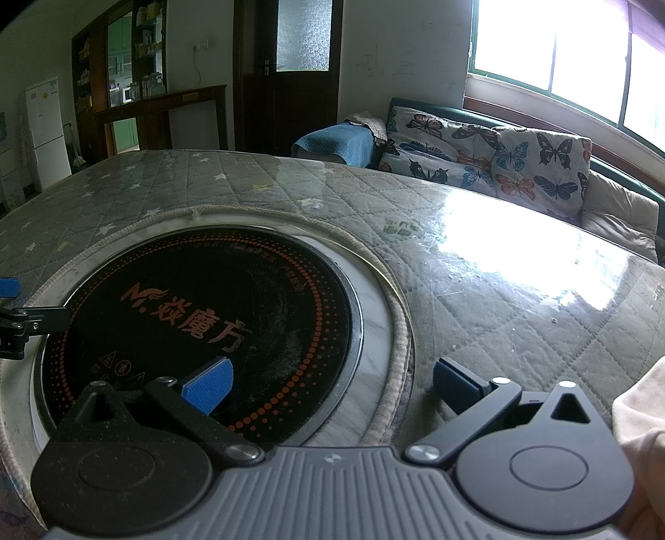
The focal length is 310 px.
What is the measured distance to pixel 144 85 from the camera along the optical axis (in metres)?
1.74

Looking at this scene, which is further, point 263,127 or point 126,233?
point 263,127

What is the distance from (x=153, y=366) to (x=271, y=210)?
0.662ft

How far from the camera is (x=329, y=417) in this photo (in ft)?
0.48

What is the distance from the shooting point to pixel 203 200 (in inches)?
13.17

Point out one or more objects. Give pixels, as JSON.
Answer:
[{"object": "pale cloth", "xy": [642, 420]}]

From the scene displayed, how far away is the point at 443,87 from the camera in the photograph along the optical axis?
58.77 inches

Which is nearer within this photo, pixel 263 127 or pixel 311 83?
pixel 311 83

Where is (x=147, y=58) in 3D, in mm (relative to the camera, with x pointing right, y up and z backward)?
(-1950, 2404, -2118)

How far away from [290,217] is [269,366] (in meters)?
0.18

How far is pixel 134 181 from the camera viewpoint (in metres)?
0.40

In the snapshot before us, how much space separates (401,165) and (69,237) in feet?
4.66

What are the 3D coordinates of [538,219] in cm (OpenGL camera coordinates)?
(29.7, 9.8, -37.0)

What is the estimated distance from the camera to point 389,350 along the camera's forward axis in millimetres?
186

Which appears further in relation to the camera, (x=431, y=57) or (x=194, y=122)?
(x=194, y=122)

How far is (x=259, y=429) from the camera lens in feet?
0.45

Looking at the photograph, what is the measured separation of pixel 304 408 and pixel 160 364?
91mm

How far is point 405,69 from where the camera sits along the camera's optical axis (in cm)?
150.8
